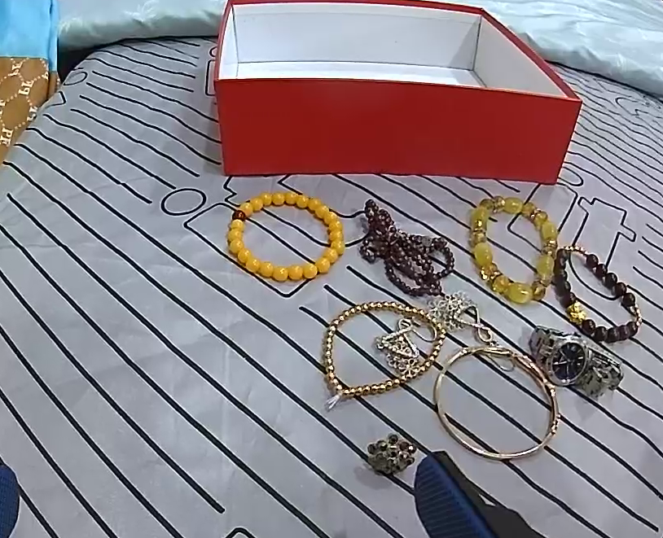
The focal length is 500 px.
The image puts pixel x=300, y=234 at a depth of 27 centimeters.
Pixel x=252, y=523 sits 17 centimeters from the camera.
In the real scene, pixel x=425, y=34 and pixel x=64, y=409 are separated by 42 centimeters, point to point.
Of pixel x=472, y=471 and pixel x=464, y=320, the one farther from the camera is pixel x=464, y=320.
